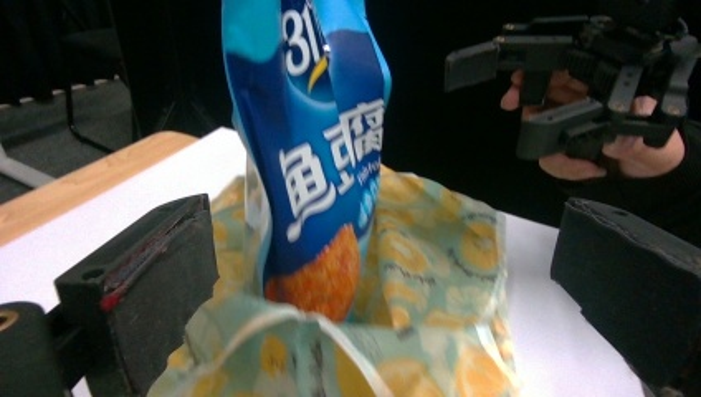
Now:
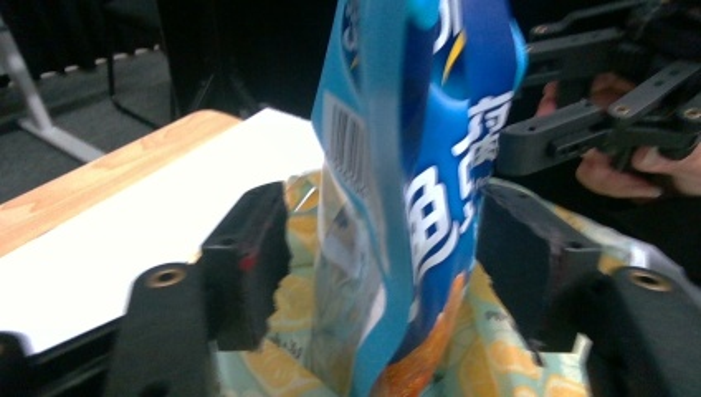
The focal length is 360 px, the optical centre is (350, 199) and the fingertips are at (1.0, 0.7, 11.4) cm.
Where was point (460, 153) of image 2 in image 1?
[331, 136]
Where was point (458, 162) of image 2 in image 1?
[330, 143]
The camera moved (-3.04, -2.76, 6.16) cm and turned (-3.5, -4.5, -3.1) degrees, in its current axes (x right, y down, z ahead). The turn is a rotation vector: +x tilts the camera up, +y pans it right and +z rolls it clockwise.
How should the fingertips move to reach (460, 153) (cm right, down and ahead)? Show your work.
Same point in image 1: (331, 136)
Lens distortion: small
Without the rotation = (331, 136) rotated by (3.5, 4.5, 3.1) degrees = (363, 113)
Parallax in x = 363 − 460 = -97 px
Pixels from centre = 363 − 350 = 13 px
Depth = (focal length × move right − pixels from centre × move ahead) ÷ parallax = (360 × (-3.04) − 13 × 6.16) ÷ (-97) = (-1094.4 − 80.08) ÷ (-97) = -1174.48 ÷ (-97) = 12.1 cm
Right of the camera = (x − centre x) × depth ÷ focal length = (460 − 350) × 12.1 ÷ 360 = 3.7 cm
Down from the camera = (y − centre y) × depth ÷ focal length = (153 − 199) × 12.1 ÷ 360 = -1.5 cm
From the fingertips = (right, down, depth) − fingertips = (3.7, -1.5, 12.1) − (1.0, 0.7, 11.4) = (2.7, -2.2, 0.7) cm
Would the fingertips close on that exact spot? no
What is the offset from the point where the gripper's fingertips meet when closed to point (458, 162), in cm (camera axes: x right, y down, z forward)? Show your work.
Same point in image 1: (330, 143)
Lens distortion: small
Without the rotation = (330, 143) rotated by (3.5, 4.5, 3.1) degrees = (362, 120)
Parallax in x = 362 − 458 = -96 px
Pixels from centre = 362 − 350 = 12 px
Depth = (focal length × move right − pixels from centre × move ahead) ÷ parallax = (360 × (-3.04) − 12 × 6.16) ÷ (-96) = (-1094.4 − 73.92) ÷ (-96) = -1168.32 ÷ (-96) = 12.2 cm
Right of the camera = (x − centre x) × depth ÷ focal length = (458 − 350) × 12.2 ÷ 360 = 3.7 cm
Down from the camera = (y − centre y) × depth ÷ focal length = (162 − 199) × 12.2 ÷ 360 = -1.3 cm
From the fingertips = (right, down, depth) − fingertips = (3.7, -1.3, 12.2) − (1.0, 0.7, 11.4) = (2.7, -2.0, 0.8) cm
Would the fingertips close on that exact spot? maybe
